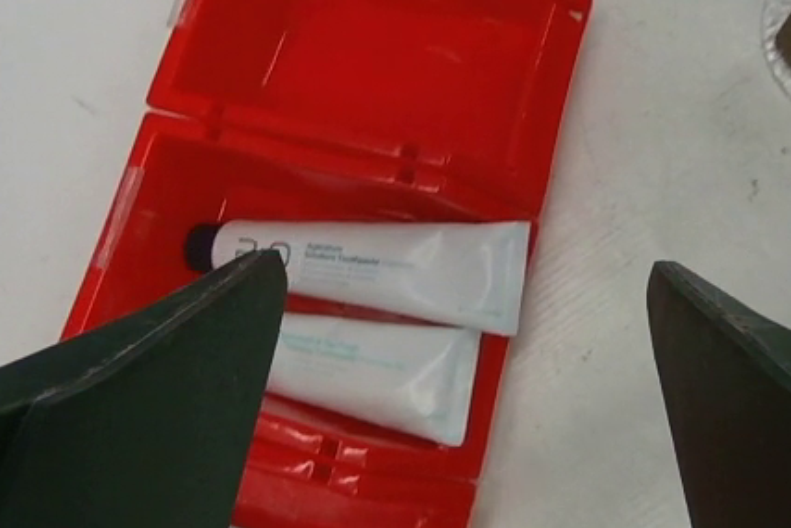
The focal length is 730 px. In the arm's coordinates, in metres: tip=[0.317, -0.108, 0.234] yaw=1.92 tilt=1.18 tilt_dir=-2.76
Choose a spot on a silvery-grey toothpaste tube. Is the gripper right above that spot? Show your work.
Silvery-grey toothpaste tube: pixel (402, 377)
Going straight down, the gripper lands at: (512, 345)
Gap right in the image ≈ -0.046 m
Gap up in the image ≈ -0.015 m
Image right, in the arm's axes = (cos(yaw), sin(yaw)) = (cos(1.92), sin(1.92)) = (-0.342, 0.940)
Image up, in the arm's axes = (-sin(yaw), cos(yaw)) = (-0.940, -0.342)
Move = gap right · image right + gap up · image up = -0.046 · (-0.342, 0.940) + (-0.015) · (-0.940, -0.342) = (0.030, -0.038) m
Target = tip + move = (0.317, -0.108) + (0.030, -0.038) = (0.347, -0.146) m
Length of the move = √(0.030² + (-0.038)²) = 0.048 m
Lined up (within 0.02 m)? 0.048 ≥ 0.02, so no
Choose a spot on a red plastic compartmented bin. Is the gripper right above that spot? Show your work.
Red plastic compartmented bin: pixel (369, 60)
Going straight down, the gripper lands at: (512, 345)
Gap right in the image ≈ -0.079 m
Gap up in the image ≈ 0.154 m
Image right, in the arm's axes = (cos(yaw), sin(yaw)) = (cos(1.92), sin(1.92)) = (-0.342, 0.940)
Image up, in the arm's axes = (-sin(yaw), cos(yaw)) = (-0.940, -0.342)
Move = gap right · image right + gap up · image up = -0.079 · (-0.342, 0.940) + 0.154 · (-0.940, -0.342) = (-0.118, -0.127) m
Target = tip + move = (0.317, -0.108) + (-0.118, -0.127) = (0.199, -0.235) m
Length of the move = √((-0.118)² + (-0.127)²) = 0.173 m
Lined up (within 0.02 m)? 0.173 ≥ 0.02, so no
